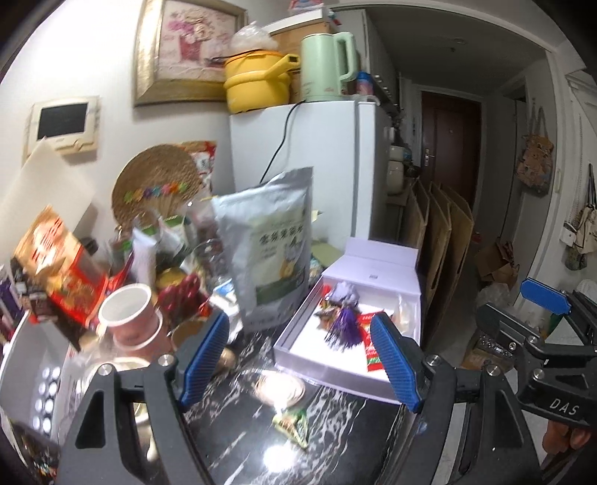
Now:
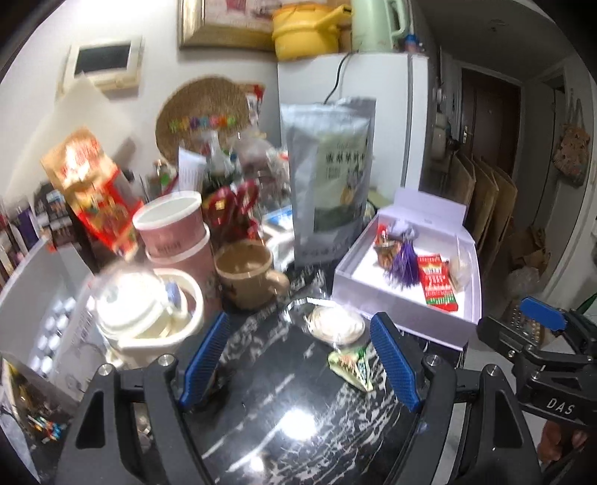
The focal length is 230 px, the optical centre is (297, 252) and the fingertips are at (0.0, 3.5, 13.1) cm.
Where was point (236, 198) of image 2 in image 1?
[181, 288]
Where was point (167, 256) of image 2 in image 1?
[130, 345]
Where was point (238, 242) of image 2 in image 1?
[191, 319]
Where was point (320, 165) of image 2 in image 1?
[255, 248]
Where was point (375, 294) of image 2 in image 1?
[310, 364]
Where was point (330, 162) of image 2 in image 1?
[265, 243]
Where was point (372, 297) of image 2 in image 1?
[309, 365]
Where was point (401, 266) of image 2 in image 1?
[340, 331]
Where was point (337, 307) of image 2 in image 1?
[279, 375]
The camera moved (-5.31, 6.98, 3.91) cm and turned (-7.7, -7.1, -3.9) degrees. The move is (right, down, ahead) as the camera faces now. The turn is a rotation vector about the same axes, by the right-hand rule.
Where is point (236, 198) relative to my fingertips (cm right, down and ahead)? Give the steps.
Same point in image 1: (181, 288)
Lens distortion: too large to triangulate
Depth by eye ≈ 27.9 cm
Right of the camera ≈ -7.8 cm
Down from the camera ≈ -6.9 cm
From the fingertips = (right, down, depth) - fingertips = (-7.8, -6.9, 27.9) - (0.0, 3.5, 13.1) = (-7.8, -10.4, 14.8) cm
Would the fingertips close on that exact spot? no
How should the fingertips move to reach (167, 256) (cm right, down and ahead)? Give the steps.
Same point in image 1: (130, 345)
Lens distortion: too large to triangulate
Depth by eye ≈ 22.3 cm
Right of the camera ≈ -14.2 cm
Down from the camera ≈ 0.4 cm
From the fingertips = (right, down, depth) - fingertips = (-14.2, 0.4, 22.3) - (0.0, 3.5, 13.1) = (-14.2, -3.1, 9.2) cm
Would the fingertips close on that exact spot? no
